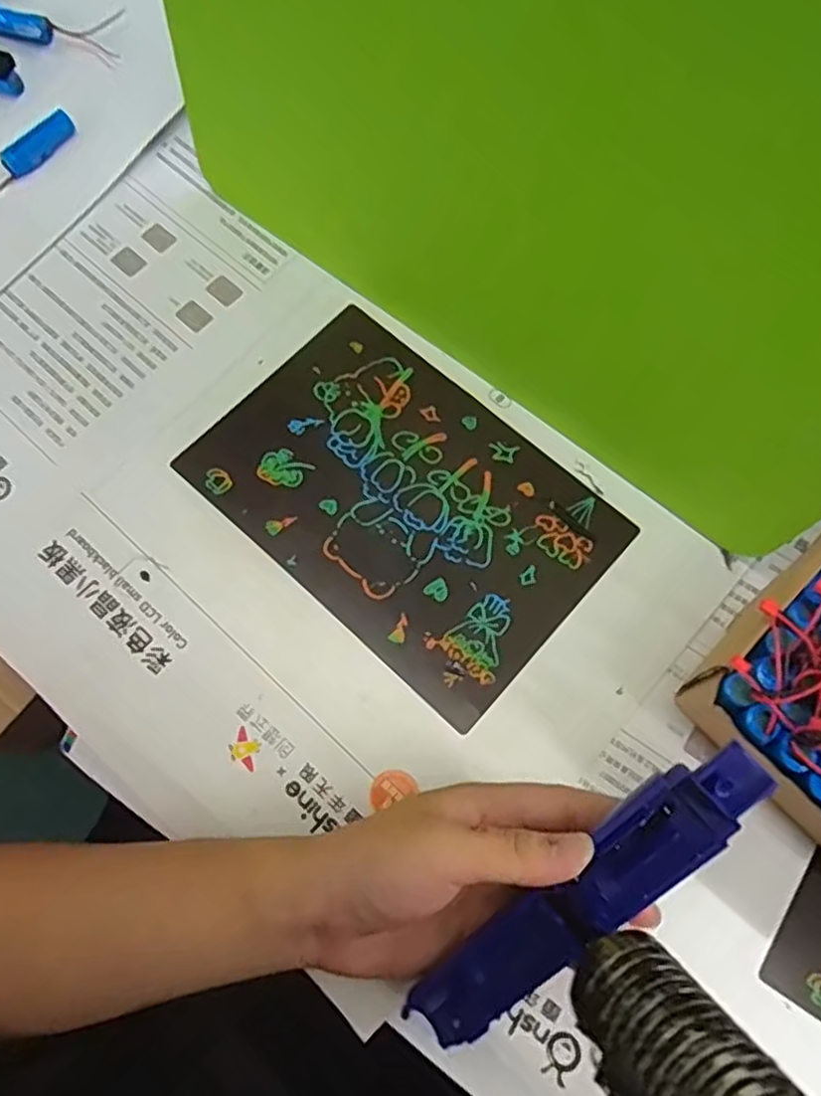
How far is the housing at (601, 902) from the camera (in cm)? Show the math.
Opposite edges: (435, 1037), (753, 758)
Real size: about 16.7 cm
Size in the image = sqrt((753 - 435)^2 + (1037 - 758)^2) = 423 px
Focal length: about 690 px
Distance = focal length * real size / size in the image = 690 * 16.7 / 423 = 27.2 cm
